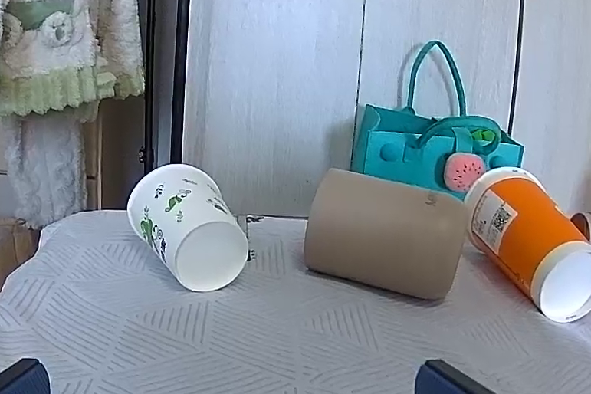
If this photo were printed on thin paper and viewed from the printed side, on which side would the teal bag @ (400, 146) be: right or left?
right

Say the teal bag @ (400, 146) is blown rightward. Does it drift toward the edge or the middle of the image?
the edge

